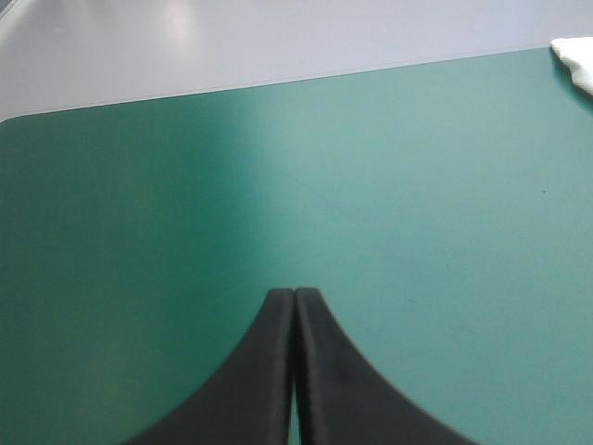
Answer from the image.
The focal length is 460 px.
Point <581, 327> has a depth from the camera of thirteen inches.
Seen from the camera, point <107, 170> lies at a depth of twenty inches.
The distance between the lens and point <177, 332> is fourteen inches.
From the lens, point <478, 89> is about twenty-two inches away.
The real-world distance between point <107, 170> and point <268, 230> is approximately eight inches.
